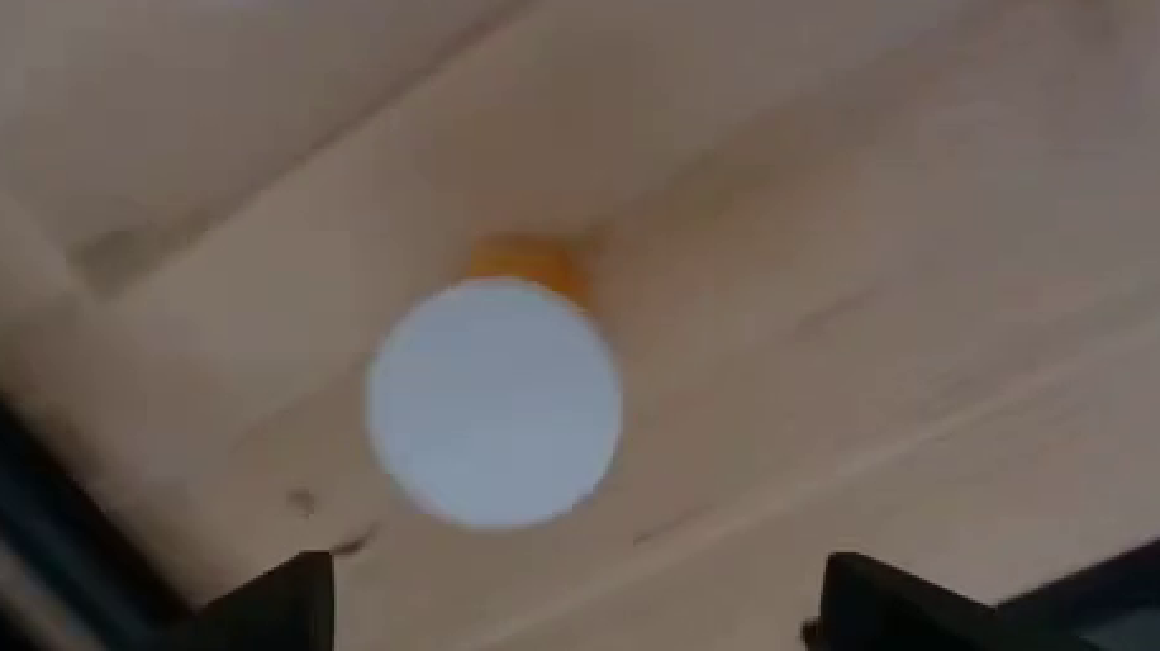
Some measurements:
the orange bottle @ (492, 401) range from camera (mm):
143
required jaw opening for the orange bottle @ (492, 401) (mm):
44
